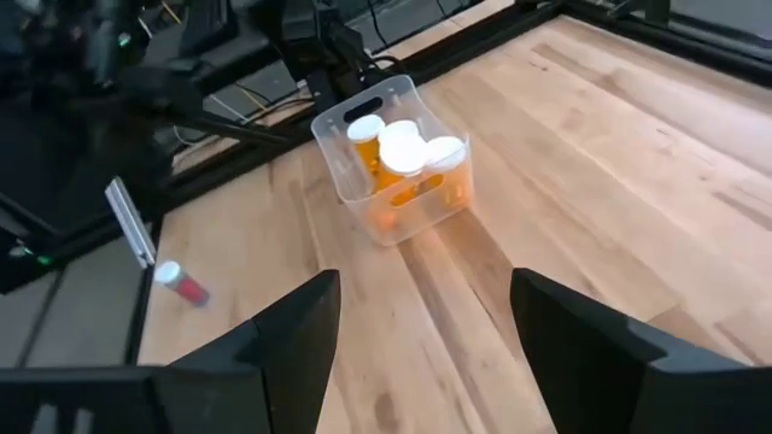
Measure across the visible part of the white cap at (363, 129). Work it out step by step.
Actual size ≈ 4.4 cm
Edges: (348, 136), (382, 121)
Size in the image = √((382 - 348)² + (136 - 121)²) = 37 px
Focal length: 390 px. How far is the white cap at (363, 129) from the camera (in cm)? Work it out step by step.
Depth = focal length × actual size / size in the image = 390 × 4.4 / 37 = 46.4 cm
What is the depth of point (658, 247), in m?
0.324
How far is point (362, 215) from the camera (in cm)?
38.5
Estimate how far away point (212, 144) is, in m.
0.705
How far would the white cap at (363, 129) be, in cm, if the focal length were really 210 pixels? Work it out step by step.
Depth = focal length × actual size / size in the image = 210 × 4.4 / 37 = 25.0 cm
